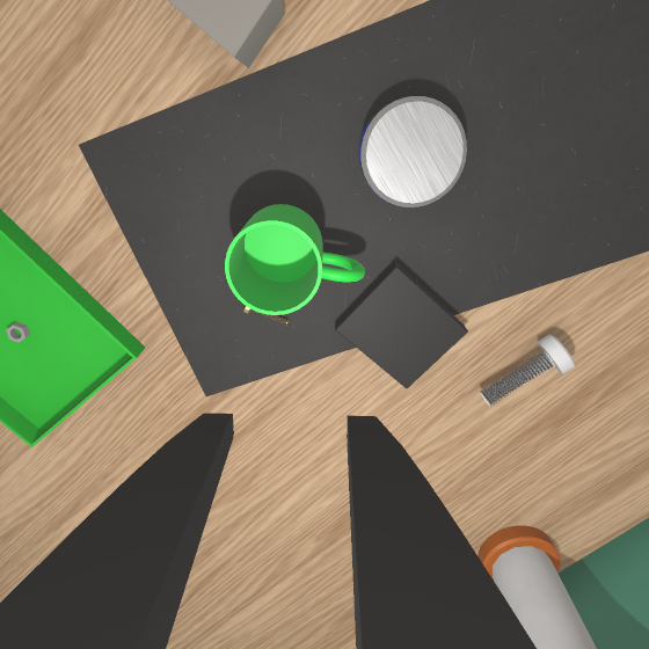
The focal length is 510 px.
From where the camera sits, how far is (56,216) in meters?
0.46

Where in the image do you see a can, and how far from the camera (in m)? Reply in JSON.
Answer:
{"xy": [413, 151], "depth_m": 0.406}

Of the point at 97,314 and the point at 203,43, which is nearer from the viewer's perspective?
the point at 203,43

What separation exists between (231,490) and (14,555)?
279 millimetres

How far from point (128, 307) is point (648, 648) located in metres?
0.61

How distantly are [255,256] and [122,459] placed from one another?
0.901ft

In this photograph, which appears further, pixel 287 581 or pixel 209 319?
pixel 287 581

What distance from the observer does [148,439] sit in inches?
21.47

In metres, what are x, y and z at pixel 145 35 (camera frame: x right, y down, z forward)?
(-0.143, -0.231, 0.408)

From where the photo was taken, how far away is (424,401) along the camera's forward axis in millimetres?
528

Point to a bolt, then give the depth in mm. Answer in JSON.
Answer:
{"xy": [274, 318], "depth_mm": 487}

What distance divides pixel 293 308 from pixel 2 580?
1.745 feet

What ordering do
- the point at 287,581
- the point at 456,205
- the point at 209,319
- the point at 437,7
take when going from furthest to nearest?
1. the point at 287,581
2. the point at 209,319
3. the point at 456,205
4. the point at 437,7

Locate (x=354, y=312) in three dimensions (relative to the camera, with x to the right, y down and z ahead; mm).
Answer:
(27, -11, 470)

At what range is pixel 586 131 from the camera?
0.43 metres

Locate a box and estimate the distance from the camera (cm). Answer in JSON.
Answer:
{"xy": [400, 326], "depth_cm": 47.5}

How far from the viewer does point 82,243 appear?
46.9 centimetres

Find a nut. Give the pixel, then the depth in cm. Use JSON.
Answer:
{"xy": [15, 335], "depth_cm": 49.5}

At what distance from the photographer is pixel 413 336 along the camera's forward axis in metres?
0.48

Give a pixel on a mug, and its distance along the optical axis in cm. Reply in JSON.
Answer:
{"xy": [282, 261], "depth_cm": 47.0}

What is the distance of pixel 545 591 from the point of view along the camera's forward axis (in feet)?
1.68

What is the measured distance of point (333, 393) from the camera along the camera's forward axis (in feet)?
1.72
